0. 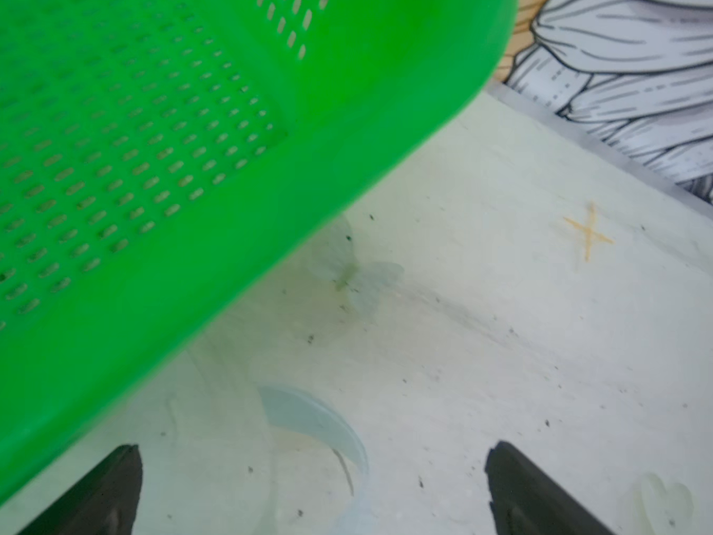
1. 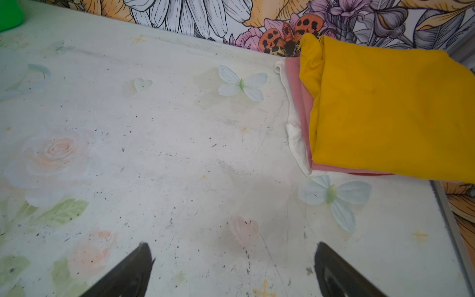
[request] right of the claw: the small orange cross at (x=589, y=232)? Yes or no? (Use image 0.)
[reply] Yes.
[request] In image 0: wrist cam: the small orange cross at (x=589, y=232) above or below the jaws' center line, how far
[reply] Estimate: 1.1 cm up.
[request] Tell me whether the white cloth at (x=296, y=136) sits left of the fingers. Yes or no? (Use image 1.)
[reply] No.
